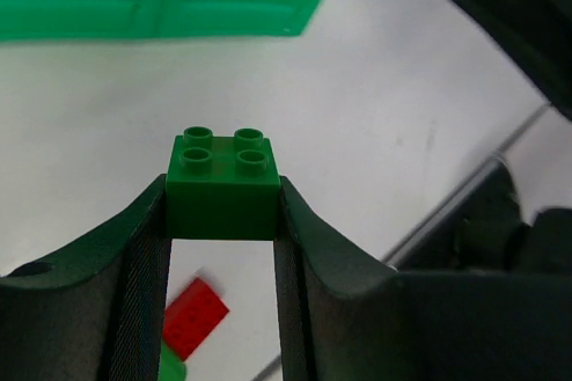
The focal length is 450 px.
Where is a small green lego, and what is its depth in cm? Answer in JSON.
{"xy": [222, 188], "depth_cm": 12.3}
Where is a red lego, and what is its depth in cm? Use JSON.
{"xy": [196, 310], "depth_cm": 33.0}
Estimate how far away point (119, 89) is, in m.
0.32
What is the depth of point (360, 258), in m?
0.08
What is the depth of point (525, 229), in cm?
41.9
